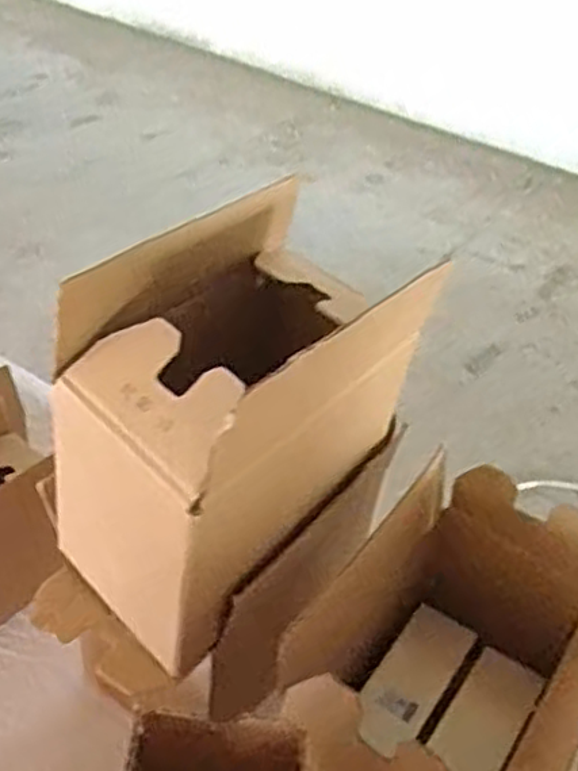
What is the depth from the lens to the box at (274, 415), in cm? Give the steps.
Opposite edges: (250, 194), (250, 706)
Real size across the view ≈ 33.9 cm
Apparent size = 706 - 194 = 512 px
Focal length ≈ 840 px
Depth = focal length · real size / apparent size = 840 · 33.9 / 512 = 55.6 cm
